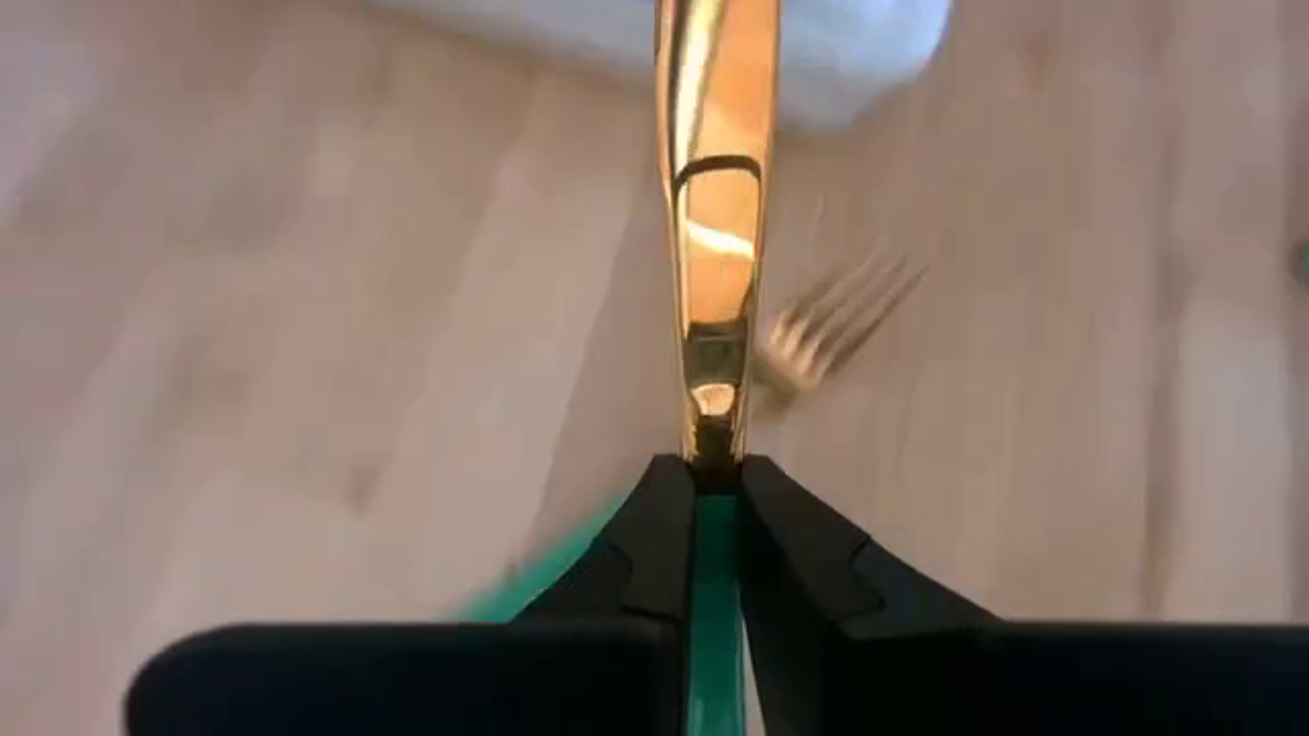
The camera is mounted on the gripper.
Q1. Is the fork at [843, 307] more than 1 centimetre wide, edge to edge?
A1. yes

Q2. What's the range from the camera to the fork at [843, 307]? No need to be exact.
A2. ~22 centimetres

